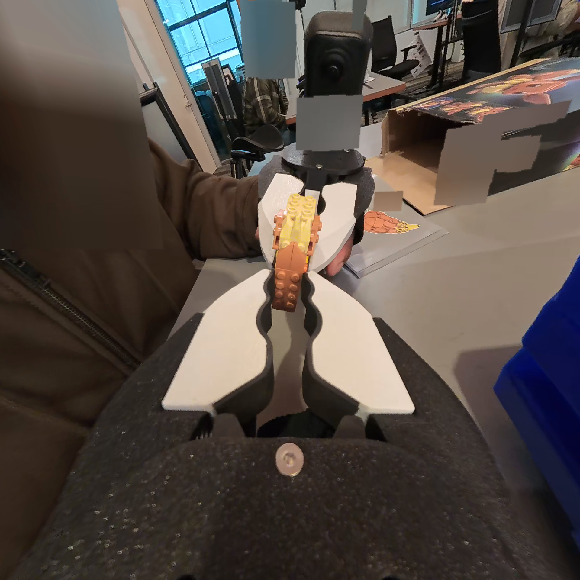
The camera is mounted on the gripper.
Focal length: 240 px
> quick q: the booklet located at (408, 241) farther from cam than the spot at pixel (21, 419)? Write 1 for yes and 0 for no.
1
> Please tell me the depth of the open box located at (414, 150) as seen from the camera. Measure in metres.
0.482
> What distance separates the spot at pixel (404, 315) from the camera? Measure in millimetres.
228
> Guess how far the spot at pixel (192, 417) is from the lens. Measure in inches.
2.4
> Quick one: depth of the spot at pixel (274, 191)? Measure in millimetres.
188
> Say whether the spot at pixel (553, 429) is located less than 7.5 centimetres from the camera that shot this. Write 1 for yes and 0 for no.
0
